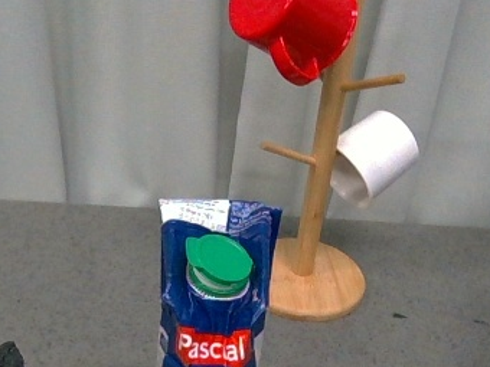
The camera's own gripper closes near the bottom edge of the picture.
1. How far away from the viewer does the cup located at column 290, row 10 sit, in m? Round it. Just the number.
0.39
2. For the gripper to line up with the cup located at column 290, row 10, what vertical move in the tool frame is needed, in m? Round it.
up by 0.02
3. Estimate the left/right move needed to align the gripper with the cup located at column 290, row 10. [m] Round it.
right by 0.05
